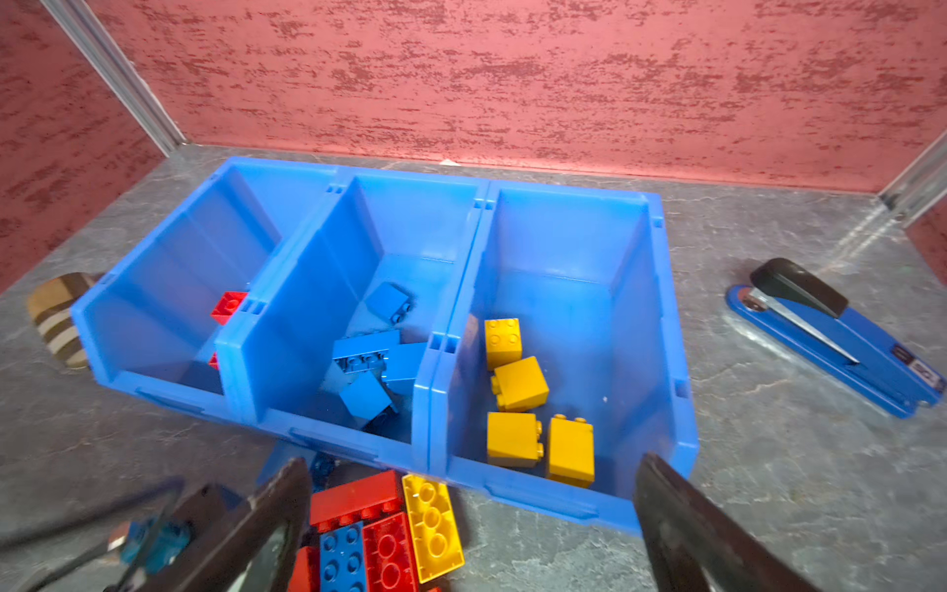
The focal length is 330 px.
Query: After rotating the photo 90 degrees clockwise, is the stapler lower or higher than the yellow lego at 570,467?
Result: lower
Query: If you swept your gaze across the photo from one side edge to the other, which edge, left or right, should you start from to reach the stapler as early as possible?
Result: right
